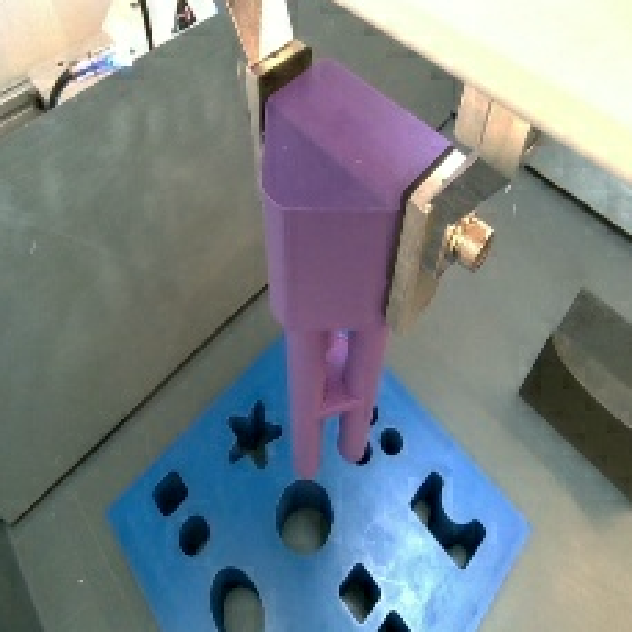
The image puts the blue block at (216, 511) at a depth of 12.7 in.
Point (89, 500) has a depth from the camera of 14.8 in.
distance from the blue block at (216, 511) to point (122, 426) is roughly 5.6 in
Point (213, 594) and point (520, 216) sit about 18.3 in from each other.
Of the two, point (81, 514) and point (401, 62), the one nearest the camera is point (81, 514).
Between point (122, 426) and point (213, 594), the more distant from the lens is point (122, 426).
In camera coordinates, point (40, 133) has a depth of 13.7 in.
